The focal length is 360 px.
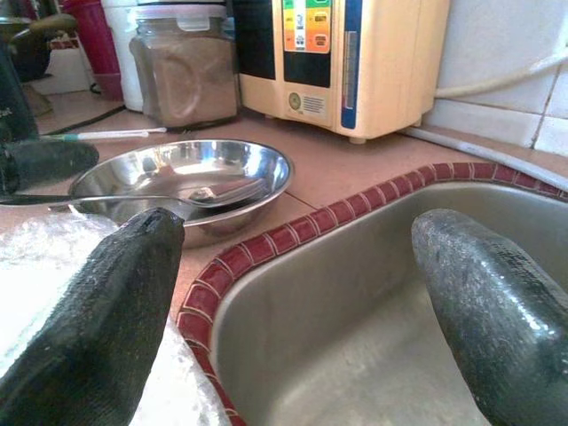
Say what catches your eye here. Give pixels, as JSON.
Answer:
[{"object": "spoon", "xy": [153, 198]}]

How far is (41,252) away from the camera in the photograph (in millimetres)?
164

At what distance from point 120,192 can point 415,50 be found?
31.2cm

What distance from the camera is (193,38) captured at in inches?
16.67

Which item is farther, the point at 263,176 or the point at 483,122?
the point at 483,122

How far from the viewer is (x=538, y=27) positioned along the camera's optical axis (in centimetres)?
35.0

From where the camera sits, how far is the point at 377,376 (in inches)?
12.72

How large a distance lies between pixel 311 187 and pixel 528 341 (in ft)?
0.862

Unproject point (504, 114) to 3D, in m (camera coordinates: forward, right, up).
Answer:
(0.395, 0.246, 0.105)

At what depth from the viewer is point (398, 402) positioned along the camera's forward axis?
30.3 centimetres

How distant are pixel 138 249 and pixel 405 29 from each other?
1.139ft

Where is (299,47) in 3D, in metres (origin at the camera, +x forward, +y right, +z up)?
(0.377, 0.017, 0.170)

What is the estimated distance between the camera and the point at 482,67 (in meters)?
0.398

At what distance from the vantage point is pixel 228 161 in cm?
32.1

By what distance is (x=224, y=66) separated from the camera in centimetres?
45.7

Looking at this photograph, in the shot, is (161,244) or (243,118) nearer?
(161,244)

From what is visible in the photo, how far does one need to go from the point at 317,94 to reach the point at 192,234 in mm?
230

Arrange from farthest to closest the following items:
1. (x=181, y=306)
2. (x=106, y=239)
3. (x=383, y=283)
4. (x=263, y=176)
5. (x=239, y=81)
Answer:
(x=239, y=81), (x=383, y=283), (x=263, y=176), (x=181, y=306), (x=106, y=239)
